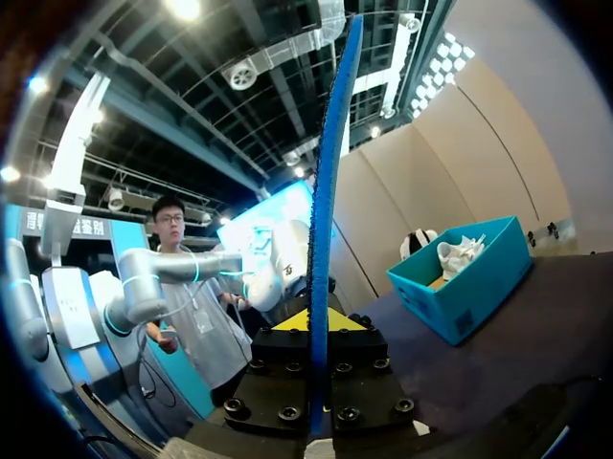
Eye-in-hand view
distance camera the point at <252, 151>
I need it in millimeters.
5289
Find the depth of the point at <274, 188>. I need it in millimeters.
6248
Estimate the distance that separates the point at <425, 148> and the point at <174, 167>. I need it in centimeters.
543.0
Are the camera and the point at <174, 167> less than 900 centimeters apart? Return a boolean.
True
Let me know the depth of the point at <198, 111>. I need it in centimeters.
317.1
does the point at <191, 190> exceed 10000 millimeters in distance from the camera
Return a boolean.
False
